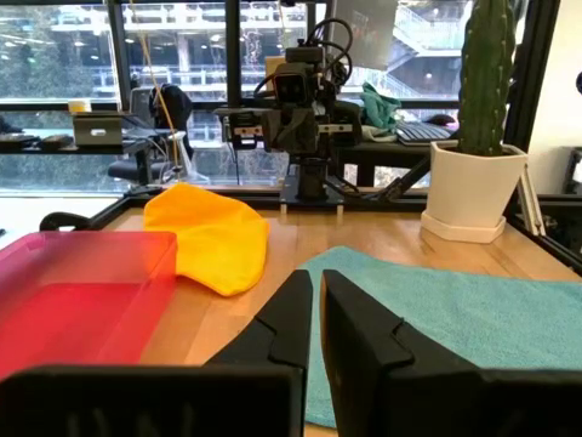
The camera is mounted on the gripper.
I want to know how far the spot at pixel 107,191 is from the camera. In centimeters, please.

356

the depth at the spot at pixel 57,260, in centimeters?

48

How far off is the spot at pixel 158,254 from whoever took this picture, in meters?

0.47

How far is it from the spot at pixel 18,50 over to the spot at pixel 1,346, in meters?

3.95

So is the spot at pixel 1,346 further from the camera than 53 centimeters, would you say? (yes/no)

no

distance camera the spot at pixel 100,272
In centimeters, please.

48

